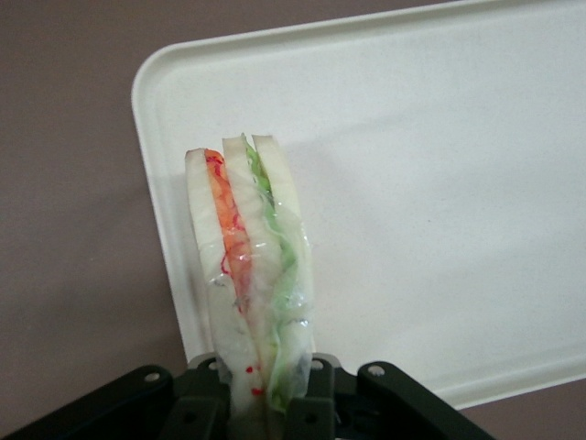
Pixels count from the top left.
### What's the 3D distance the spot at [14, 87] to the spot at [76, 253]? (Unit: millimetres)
108 mm.

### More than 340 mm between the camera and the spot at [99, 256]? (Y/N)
N.

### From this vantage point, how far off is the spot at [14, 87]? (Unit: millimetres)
217 mm.

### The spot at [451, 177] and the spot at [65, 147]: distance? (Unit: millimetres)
253 mm.

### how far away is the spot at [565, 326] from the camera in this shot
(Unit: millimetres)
255 mm.

